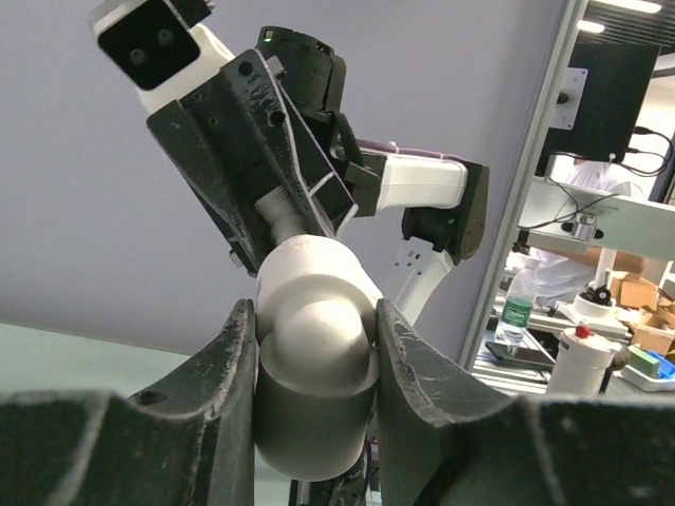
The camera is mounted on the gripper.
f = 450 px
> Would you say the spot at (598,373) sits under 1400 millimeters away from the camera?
Yes.
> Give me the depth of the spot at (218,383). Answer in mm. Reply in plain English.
The depth is 81 millimeters.
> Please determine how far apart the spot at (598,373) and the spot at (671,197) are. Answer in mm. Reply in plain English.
Looks like 4377 millimeters.
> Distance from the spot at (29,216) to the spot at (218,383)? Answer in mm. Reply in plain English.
Around 921 millimeters.
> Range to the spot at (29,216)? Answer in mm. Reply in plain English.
About 819 millimeters.
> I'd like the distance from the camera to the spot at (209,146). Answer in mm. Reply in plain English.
230 millimeters.
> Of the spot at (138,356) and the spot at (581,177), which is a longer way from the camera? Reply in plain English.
That's the spot at (581,177).
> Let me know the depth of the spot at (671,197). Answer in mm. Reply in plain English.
Looks like 4202 millimeters.
